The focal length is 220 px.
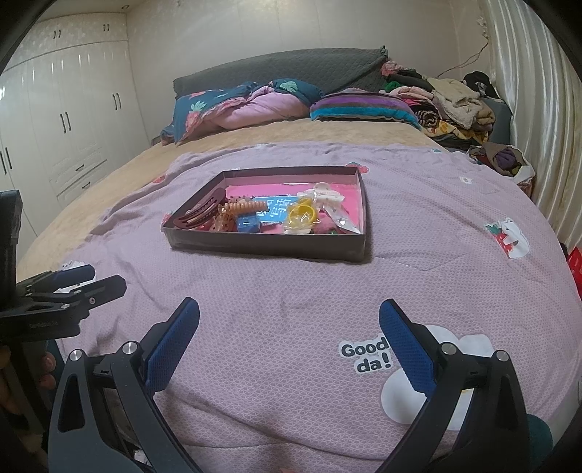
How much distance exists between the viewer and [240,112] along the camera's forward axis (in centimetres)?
118.7

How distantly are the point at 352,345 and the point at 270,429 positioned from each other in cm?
10.4

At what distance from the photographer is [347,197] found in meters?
0.389

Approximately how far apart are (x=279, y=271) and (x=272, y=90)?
1.379 metres

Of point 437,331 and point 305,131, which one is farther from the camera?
point 305,131

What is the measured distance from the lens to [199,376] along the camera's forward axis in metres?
0.169

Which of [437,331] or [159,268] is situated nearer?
[437,331]

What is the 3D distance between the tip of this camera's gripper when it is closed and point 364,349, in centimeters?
10.3

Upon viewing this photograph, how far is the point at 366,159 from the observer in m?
0.520

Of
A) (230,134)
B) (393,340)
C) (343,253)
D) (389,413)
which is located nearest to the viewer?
(393,340)

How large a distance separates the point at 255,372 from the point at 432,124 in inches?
68.73

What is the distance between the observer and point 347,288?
0.230 metres

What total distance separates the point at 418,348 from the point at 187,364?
0.666ft

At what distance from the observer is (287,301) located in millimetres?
229

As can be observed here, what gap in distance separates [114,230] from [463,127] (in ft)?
6.585

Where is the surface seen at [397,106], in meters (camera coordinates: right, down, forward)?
(0.606, -0.741, 0.981)

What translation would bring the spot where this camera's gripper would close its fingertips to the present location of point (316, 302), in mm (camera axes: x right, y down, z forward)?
(28, 29, 95)

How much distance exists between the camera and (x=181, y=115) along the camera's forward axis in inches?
46.80

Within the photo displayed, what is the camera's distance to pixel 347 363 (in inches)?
6.63

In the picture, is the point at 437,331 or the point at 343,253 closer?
the point at 437,331

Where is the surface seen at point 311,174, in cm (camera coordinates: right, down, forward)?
(4.7, -13.2, 44.2)

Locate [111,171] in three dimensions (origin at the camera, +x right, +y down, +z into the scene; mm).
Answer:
(-2009, -765, 1840)

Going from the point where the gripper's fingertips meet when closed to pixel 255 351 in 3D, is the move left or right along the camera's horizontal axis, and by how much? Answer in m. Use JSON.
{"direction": "left", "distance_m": 0.032}

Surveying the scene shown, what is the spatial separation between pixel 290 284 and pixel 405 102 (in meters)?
1.347

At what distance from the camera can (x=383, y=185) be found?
0.394 metres

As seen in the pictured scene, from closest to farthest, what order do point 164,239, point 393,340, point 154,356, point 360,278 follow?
1. point 154,356
2. point 393,340
3. point 360,278
4. point 164,239

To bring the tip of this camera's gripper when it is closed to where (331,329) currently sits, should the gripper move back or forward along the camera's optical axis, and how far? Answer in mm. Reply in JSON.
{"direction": "forward", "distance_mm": 68}
